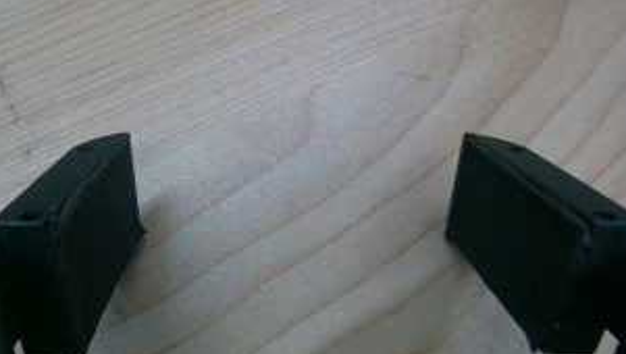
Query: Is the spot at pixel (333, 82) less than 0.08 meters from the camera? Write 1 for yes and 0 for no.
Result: 0
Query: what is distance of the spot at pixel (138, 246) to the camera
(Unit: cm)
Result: about 9.8 centimeters
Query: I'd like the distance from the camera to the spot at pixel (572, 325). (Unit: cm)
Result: about 7.2 centimeters
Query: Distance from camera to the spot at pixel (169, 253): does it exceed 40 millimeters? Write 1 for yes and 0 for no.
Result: 1
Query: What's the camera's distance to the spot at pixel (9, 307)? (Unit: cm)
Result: about 6.2 centimeters
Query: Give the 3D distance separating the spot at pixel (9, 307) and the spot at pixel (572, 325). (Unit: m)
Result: about 0.085 meters
